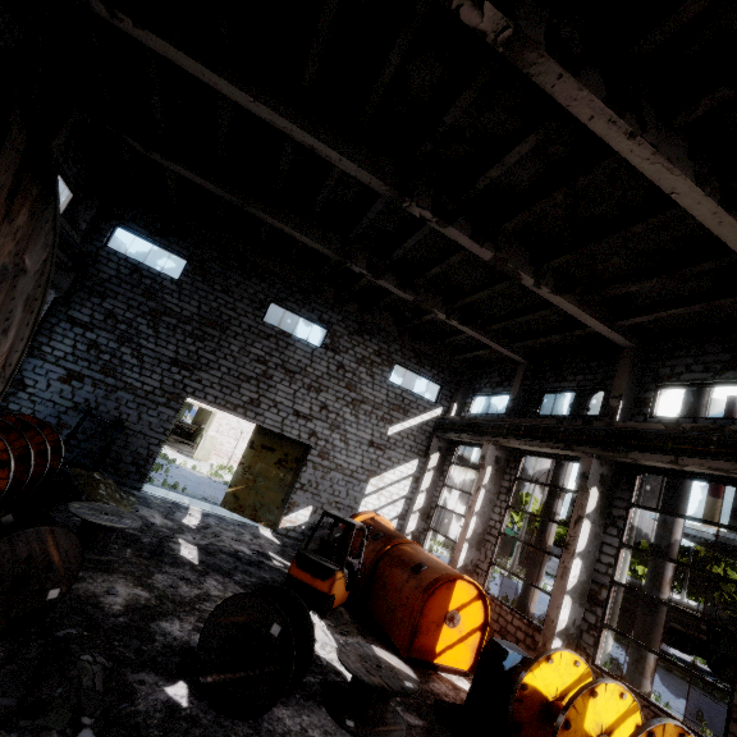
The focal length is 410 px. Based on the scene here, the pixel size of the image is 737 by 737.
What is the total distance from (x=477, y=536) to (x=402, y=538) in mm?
3445

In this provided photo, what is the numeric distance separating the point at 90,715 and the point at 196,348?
13322mm

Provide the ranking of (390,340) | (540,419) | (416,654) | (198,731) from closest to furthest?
1. (198,731)
2. (416,654)
3. (540,419)
4. (390,340)

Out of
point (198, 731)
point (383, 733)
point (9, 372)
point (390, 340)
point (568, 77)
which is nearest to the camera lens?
point (9, 372)

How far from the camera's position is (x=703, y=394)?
1154cm

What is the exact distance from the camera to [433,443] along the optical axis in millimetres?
19572

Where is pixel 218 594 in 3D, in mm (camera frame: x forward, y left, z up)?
(9260, 3413, -5151)

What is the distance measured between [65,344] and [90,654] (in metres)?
12.9

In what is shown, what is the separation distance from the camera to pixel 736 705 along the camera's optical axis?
7.49 m

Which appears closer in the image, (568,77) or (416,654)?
(568,77)

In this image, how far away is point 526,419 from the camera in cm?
1445

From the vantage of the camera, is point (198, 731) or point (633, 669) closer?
point (198, 731)

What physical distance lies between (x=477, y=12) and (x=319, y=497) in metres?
16.5

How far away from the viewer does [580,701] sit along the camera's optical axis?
614 cm

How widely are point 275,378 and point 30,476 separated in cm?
993

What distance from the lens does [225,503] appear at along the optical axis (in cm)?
1795

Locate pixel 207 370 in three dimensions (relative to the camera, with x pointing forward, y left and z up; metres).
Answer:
(16.71, 6.51, -0.11)

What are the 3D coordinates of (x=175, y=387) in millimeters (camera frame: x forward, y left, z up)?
(16245, 7591, -766)

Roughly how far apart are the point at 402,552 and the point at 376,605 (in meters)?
1.60

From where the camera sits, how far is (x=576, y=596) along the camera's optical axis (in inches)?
421

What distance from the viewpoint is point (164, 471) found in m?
22.1

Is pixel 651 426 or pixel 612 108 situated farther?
pixel 651 426

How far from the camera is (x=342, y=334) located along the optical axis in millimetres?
18875
